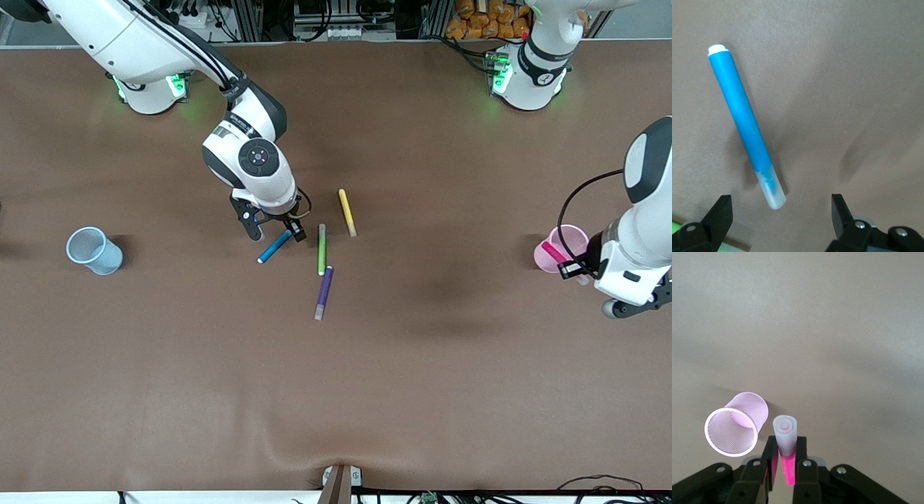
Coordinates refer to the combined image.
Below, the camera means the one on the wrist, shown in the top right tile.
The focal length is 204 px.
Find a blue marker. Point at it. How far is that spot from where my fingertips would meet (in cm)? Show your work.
Where the fingertips would meet: at (781, 201), depth ≈ 16.4 cm
Blue marker: at (744, 124), depth ≈ 15.1 cm
Forward = object depth - fingertip depth = 15.1 - 16.4 = -1.3 cm
Right of the fingertips ≈ -2.7 cm
Down from the fingertips ≈ -6.2 cm
Straight-line distance = √(forward² + right² + down²) = √((-1.3)² + (-2.7)² + (-6.2)²) = 6.9 cm
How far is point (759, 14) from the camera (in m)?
0.148
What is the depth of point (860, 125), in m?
0.170
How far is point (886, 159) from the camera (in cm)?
17.7
